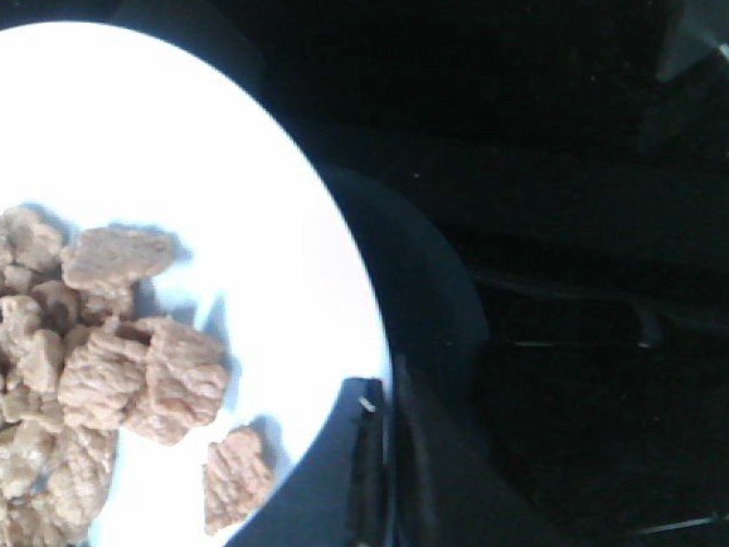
From where the picture was taken, the meat @ (x=101, y=368) is about 15 centimeters away.
In camera coordinates, the plate @ (x=165, y=127) has a depth of 14 centimeters.
Of the spot at pixel (x=494, y=533) and the spot at pixel (x=441, y=242), the one farther from the camera is the spot at pixel (x=441, y=242).
The spot at pixel (x=689, y=311) is at a depth of 16 centimeters.
The depth of the spot at pixel (x=42, y=219) is 17 centimeters.
